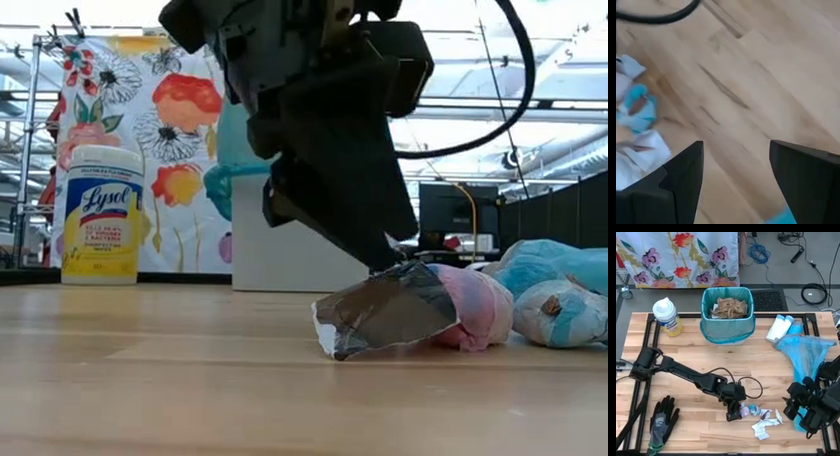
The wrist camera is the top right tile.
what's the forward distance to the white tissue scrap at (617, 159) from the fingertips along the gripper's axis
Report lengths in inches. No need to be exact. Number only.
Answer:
4
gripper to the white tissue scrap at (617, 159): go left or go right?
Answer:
left
